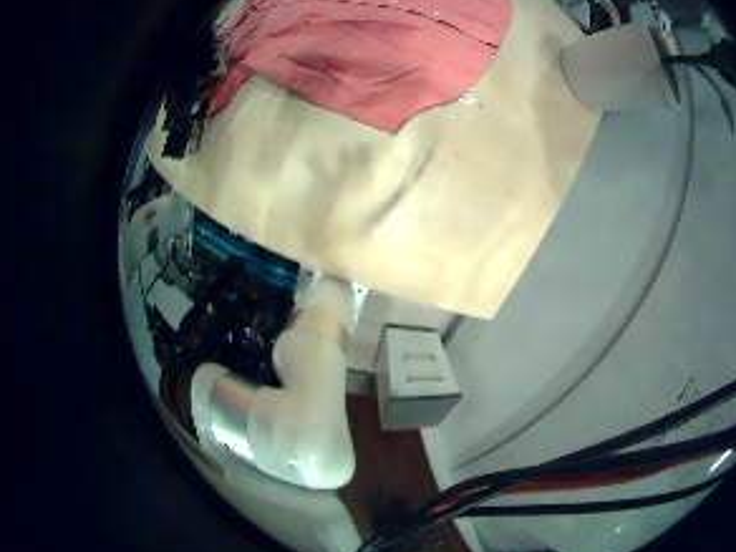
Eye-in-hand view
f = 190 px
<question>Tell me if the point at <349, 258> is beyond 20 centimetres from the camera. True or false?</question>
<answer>true</answer>
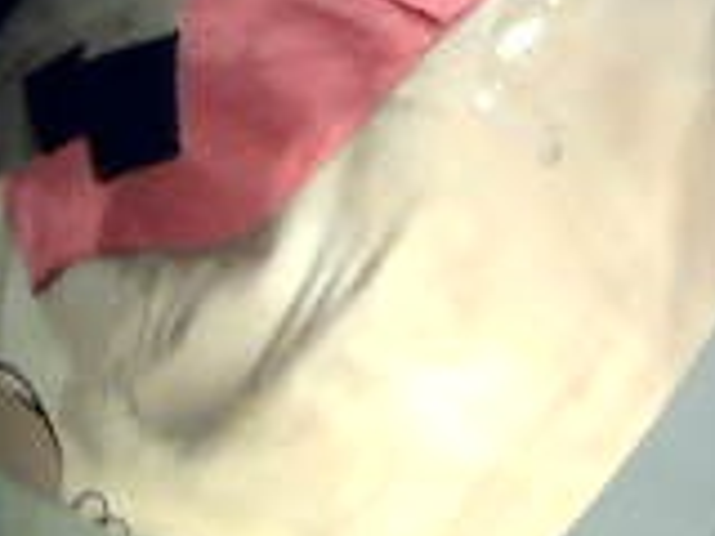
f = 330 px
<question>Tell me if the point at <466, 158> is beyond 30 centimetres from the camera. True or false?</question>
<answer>false</answer>
